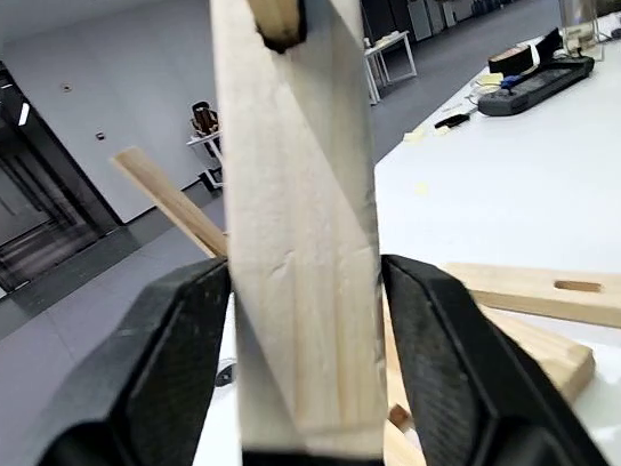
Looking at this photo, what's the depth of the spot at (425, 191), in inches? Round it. Roughly 20 in from the viewpoint.
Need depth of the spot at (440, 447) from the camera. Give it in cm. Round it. It's about 6 cm away.
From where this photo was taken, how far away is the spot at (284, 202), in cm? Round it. That's 9 cm.
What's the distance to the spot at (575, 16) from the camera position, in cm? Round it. Estimated at 63 cm.
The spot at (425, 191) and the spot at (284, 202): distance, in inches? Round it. Looks like 18 in.
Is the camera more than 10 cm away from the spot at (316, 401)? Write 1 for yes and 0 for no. 0
